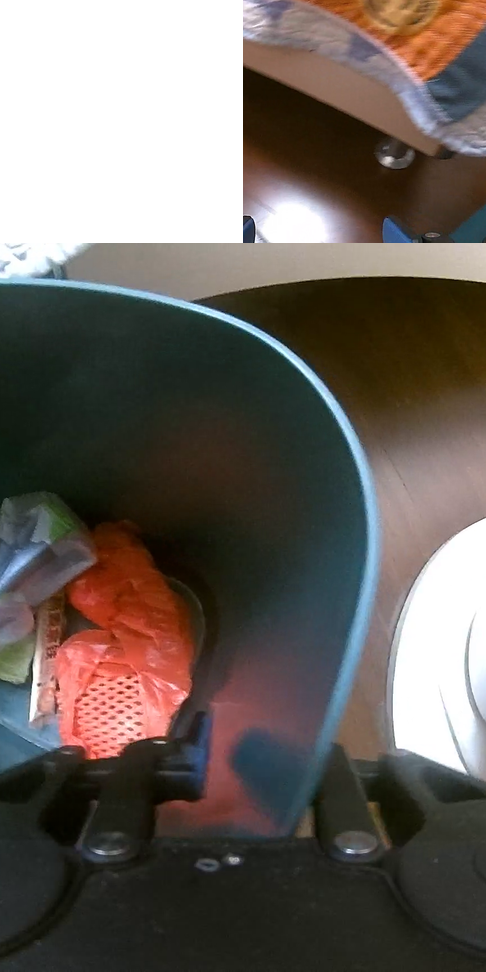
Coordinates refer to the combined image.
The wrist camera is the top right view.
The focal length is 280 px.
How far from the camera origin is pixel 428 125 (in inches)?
12.65

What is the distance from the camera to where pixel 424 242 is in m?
0.103

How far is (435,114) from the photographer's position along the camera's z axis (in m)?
0.305

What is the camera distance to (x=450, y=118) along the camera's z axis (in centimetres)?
30.3

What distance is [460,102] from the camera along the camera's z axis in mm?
295

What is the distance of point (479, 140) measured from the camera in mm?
312

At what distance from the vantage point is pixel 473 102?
0.967 ft

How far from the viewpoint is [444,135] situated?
1.043 ft

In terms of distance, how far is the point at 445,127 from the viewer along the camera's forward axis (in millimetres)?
313
